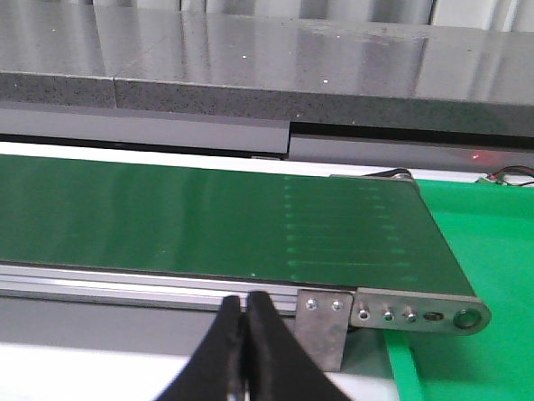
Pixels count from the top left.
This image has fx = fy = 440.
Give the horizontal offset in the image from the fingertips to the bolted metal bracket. 1.8 inches right
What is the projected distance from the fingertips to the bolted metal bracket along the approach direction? around 5.4 inches
